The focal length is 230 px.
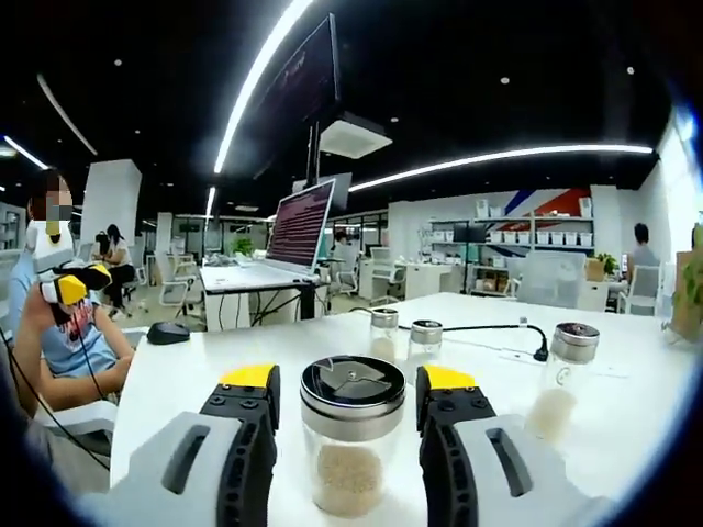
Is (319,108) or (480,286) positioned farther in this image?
(480,286)

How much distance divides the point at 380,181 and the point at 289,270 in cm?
425.2

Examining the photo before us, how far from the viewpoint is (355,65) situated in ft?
5.63

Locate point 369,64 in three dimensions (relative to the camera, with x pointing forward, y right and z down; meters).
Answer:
(1.688, 0.203, -1.995)

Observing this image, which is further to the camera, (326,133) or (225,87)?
(326,133)

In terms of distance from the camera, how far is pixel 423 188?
5.00 meters

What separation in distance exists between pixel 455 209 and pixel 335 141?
3234 mm

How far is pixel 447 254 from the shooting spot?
4.81m

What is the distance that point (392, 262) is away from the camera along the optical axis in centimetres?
381.5

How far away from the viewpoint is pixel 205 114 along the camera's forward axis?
2.25 meters

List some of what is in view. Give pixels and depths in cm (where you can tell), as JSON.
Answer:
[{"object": "white table", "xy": [199, 373], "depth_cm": 26.3}, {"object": "black cable", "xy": [483, 327]}, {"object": "clear seasoning bottle", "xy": [352, 439]}, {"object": "mouse", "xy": [168, 332], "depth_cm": 33.8}]

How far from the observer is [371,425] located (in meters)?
0.08

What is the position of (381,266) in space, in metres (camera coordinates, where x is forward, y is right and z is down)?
(3.885, 0.543, 0.066)

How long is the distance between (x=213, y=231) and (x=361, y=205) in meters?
3.42

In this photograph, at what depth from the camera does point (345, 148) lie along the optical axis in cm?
325.9

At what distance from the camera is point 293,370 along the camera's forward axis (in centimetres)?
32.6

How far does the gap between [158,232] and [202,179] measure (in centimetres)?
155.9
